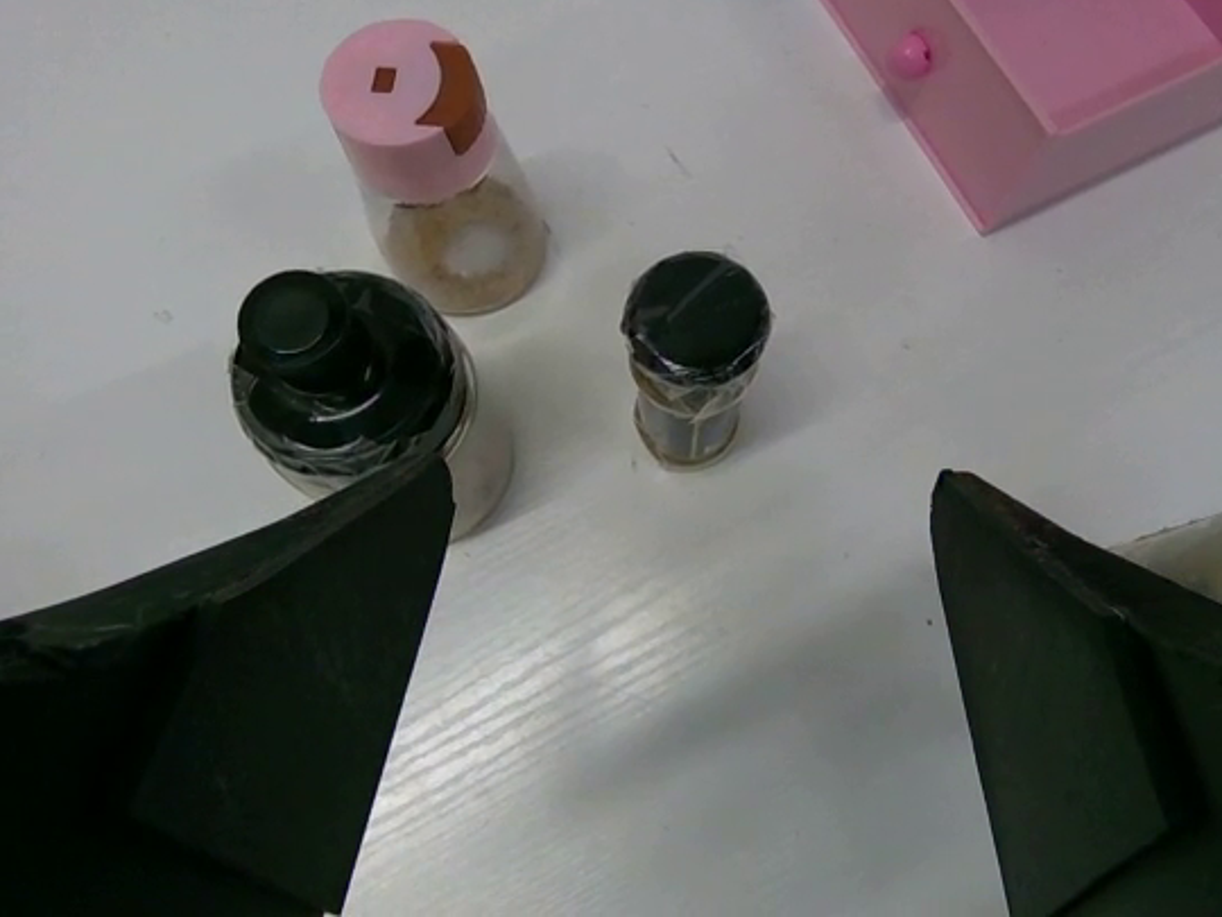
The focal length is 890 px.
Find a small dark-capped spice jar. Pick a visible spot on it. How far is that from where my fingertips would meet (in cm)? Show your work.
Where the fingertips would meet: at (685, 481), depth ≈ 14.9 cm
Small dark-capped spice jar: at (700, 315), depth ≈ 24.8 cm
Ahead = object depth − fingertip depth = 24.8 − 14.9 = 9.9 cm
Right of the fingertips ≈ 0.0 cm
Down from the fingertips ≈ -3.5 cm
Straight-line distance = √(ahead² + right² + down²) = √(9.9² + 0.0² + (-3.5)²) = 10.5 cm
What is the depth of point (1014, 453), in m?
0.350
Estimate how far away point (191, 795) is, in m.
0.079
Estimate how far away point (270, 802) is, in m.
0.093
